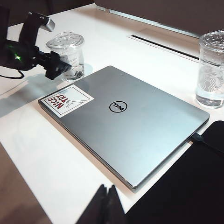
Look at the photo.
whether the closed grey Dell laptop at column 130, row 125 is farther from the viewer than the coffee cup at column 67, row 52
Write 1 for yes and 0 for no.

0

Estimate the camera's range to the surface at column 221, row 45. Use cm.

~38.3 cm

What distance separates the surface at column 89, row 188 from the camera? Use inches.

~13.8 in

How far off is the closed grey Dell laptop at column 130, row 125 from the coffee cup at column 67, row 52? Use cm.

~25.8 cm

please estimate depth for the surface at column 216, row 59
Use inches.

~15.4 in

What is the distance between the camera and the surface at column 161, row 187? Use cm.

~33.0 cm

